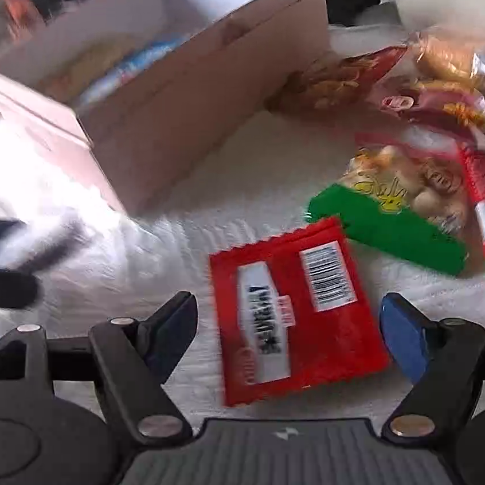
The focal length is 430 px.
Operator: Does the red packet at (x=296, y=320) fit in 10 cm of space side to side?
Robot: Yes
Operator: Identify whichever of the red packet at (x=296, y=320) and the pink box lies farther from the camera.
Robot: The pink box is deeper.
